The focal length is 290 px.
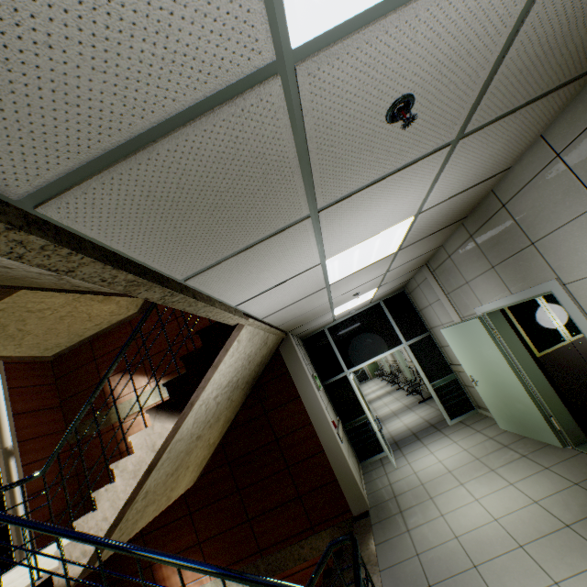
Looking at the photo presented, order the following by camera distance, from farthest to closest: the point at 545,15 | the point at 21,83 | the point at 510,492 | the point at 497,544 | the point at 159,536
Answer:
the point at 159,536, the point at 510,492, the point at 497,544, the point at 545,15, the point at 21,83

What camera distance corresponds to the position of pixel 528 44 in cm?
134

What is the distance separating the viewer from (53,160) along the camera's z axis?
0.88 metres

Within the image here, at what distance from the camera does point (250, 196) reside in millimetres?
1453

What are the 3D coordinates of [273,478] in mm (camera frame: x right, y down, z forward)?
(-355, 3326, 5281)

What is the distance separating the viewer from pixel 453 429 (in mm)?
6418

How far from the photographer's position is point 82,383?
246 inches

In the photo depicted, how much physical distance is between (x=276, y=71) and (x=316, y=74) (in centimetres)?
15

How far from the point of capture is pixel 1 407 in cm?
523

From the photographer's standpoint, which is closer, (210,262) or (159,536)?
(210,262)

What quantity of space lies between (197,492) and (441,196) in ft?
20.3

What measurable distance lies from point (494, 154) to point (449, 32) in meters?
1.59

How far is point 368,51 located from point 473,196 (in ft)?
8.68

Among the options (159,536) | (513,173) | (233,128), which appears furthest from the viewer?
(159,536)

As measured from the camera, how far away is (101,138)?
89 cm

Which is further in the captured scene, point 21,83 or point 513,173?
point 513,173

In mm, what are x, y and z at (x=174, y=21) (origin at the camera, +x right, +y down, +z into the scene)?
(-289, -661, 713)

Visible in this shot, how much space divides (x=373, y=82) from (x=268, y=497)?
20.0 feet

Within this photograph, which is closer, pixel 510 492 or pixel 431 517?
pixel 510 492

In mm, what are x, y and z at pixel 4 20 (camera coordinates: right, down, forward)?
(-585, -552, 594)

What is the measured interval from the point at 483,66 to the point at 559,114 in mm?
1435

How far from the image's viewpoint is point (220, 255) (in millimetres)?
1851

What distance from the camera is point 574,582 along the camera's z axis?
2402 mm
